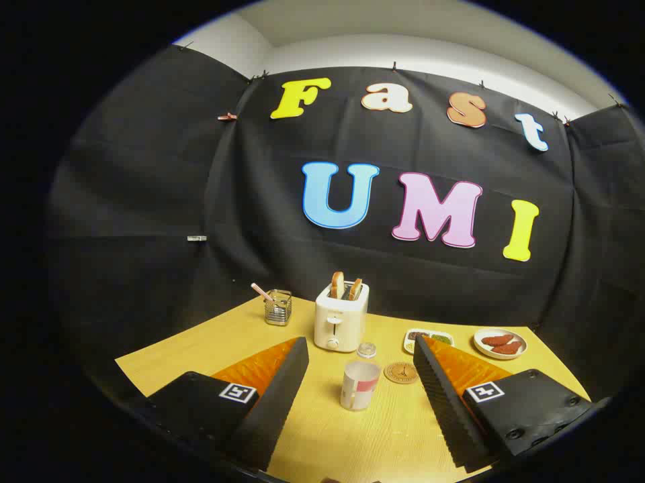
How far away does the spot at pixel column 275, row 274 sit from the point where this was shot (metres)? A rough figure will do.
Roughly 0.94 metres.
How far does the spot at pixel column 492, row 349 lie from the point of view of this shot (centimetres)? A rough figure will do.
Estimated at 43 centimetres.
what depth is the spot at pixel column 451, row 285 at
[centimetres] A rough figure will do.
About 76 centimetres from the camera.
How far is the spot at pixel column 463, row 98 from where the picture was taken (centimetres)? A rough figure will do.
Its depth is about 70 centimetres.
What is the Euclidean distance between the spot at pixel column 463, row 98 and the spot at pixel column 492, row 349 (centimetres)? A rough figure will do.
It's about 127 centimetres.
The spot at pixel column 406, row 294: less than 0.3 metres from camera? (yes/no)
No
